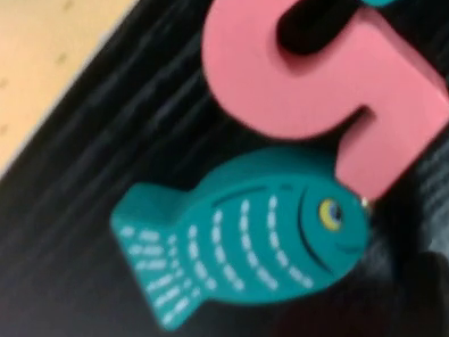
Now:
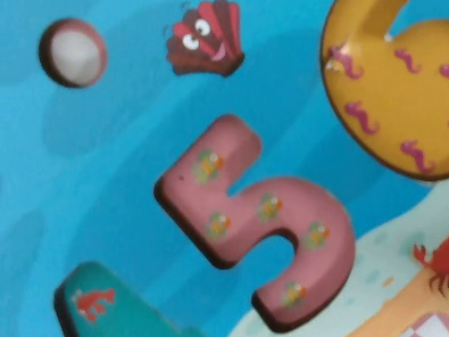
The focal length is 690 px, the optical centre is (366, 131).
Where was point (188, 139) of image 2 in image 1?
out of view
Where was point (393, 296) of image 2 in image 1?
out of view
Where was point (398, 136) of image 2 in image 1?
out of view
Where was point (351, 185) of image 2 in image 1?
out of view
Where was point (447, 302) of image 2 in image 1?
out of view
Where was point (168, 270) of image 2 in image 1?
out of view
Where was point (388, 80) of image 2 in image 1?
out of view
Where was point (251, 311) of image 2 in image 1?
out of view
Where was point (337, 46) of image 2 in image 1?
out of view
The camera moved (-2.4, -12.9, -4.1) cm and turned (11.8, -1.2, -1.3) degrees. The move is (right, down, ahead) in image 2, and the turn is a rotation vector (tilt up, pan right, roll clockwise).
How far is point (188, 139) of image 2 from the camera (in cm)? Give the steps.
Match in image 1: out of view, so can't triangulate
Depth by eye ≈ 12.1 cm
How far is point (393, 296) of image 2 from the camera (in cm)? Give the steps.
Match in image 1: out of view, so can't triangulate
Depth by eye ≈ 12.5 cm
